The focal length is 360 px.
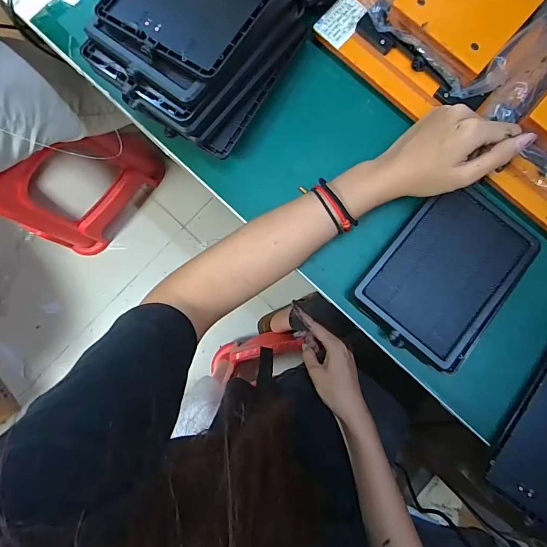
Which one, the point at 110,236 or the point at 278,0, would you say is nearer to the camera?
the point at 278,0

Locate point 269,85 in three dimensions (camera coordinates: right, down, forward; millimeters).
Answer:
(-3, -185, 343)

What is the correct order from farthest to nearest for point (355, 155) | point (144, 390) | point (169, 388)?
1. point (355, 155)
2. point (169, 388)
3. point (144, 390)

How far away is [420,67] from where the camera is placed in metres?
0.325

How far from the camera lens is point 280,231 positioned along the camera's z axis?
32.6 cm

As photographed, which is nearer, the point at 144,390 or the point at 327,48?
the point at 144,390

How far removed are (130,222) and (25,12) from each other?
2.622 feet

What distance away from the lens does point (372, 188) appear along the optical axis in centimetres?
31.8

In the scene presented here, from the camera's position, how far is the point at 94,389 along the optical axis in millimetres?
227

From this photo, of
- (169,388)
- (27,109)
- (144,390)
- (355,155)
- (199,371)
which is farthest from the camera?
(199,371)

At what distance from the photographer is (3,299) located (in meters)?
1.151

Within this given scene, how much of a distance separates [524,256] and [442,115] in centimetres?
16.6

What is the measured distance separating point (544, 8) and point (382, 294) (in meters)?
0.317

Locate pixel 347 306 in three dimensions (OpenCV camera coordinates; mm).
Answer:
(77, 33, 368)

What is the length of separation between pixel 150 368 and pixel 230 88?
241 millimetres

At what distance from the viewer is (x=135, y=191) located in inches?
44.03

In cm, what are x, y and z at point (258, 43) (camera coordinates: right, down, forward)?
(-1.3, -20.8, 31.3)

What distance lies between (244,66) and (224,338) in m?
0.887

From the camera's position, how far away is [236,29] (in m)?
0.289

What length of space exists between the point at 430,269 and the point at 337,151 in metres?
0.164

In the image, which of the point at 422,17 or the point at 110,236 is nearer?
the point at 422,17

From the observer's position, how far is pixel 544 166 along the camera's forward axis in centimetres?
30.5

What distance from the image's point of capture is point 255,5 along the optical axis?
29.0 cm
